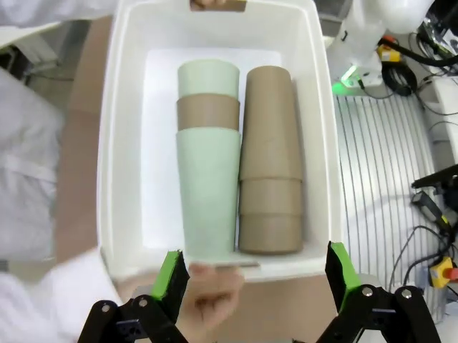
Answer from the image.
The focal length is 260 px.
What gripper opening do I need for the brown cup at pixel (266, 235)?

4.2 cm

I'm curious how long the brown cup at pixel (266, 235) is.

7.2 cm

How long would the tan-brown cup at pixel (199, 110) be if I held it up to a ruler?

7.0 cm

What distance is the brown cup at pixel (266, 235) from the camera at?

27.2 cm

